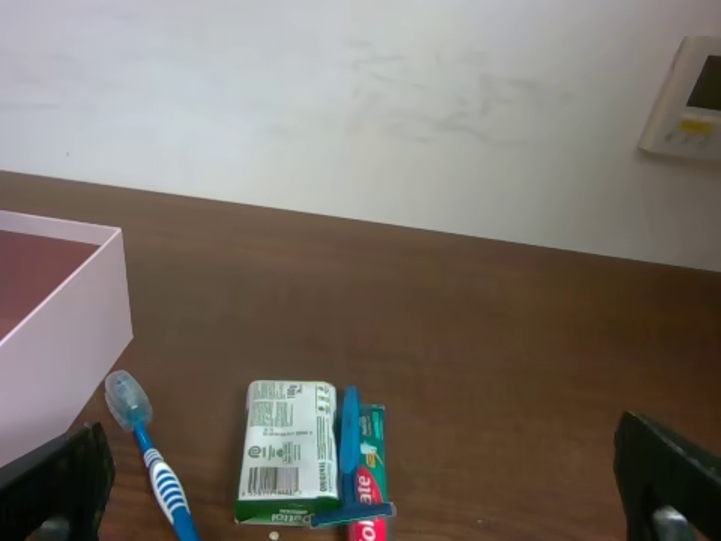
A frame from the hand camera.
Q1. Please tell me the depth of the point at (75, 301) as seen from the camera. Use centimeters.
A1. About 27.2 cm from the camera.

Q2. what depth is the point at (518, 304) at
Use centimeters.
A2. It's 50.1 cm away.

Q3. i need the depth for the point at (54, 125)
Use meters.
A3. Its depth is about 0.576 m.

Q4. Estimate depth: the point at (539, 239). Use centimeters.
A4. Around 64.4 cm.

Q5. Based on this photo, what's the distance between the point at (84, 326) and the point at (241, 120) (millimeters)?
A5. Somewhere around 355 mm.

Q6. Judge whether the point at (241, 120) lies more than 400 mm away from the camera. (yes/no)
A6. yes

